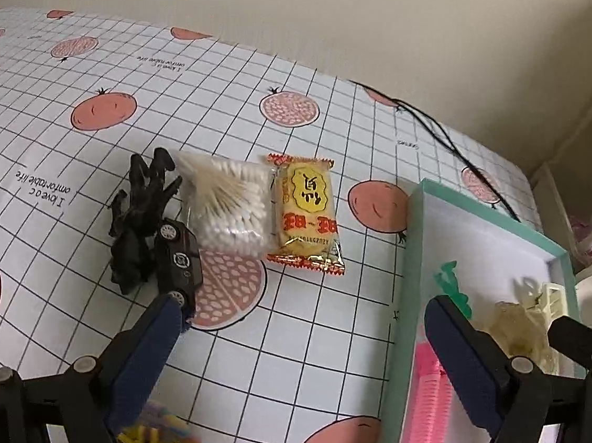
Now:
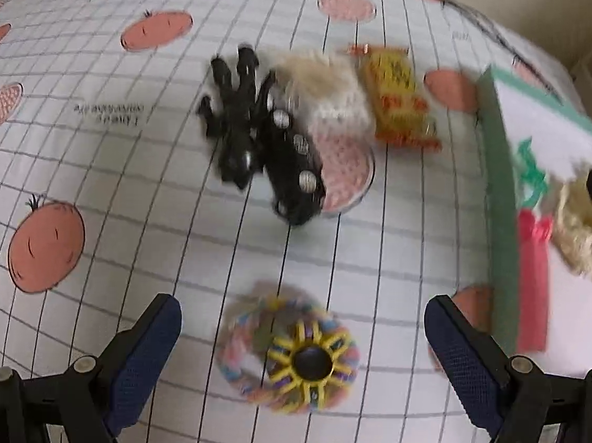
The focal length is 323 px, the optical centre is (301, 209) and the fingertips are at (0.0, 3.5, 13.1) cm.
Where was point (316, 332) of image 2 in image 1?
[153, 438]
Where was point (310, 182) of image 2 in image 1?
[178, 301]
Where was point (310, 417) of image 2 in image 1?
out of view
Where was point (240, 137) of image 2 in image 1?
[131, 242]
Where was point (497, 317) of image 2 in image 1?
out of view
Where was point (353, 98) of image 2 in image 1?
[251, 215]
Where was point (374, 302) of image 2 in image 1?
[238, 420]
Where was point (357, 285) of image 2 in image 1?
[222, 402]
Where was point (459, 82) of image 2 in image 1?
[390, 196]
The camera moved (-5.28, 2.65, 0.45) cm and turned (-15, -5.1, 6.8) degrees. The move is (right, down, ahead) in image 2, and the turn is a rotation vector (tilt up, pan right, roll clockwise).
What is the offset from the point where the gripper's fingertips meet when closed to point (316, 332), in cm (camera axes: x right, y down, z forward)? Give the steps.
In image 1: (153, 438)
Lens distortion: too large to triangulate
Estimated depth ≈ 13.4 cm
Right of the camera ≈ 0.6 cm
Down from the camera ≈ 5.4 cm
Offset = (right, down, depth) − fingertips = (0.6, 5.4, 13.4) − (0.0, 3.5, 13.1) = (0.6, 1.9, 0.3) cm
Is that point where the fingertips would close? no
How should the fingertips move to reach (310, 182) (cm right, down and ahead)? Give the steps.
In image 1: (178, 301)
Lens distortion: too large to triangulate
Estimated depth ≈ 16.9 cm
Right of the camera = (x − centre x) × depth / focal length = (310 − 301) × 16.9 / 323 = 0.5 cm
Down from the camera = (y − centre y) × depth / focal length = (182 − 209) × 16.9 / 323 = -1.4 cm
Offset = (right, down, depth) − fingertips = (0.5, -1.4, 16.9) − (0.0, 3.5, 13.1) = (0.5, -4.9, 3.8) cm
Is that point where the fingertips would close? no
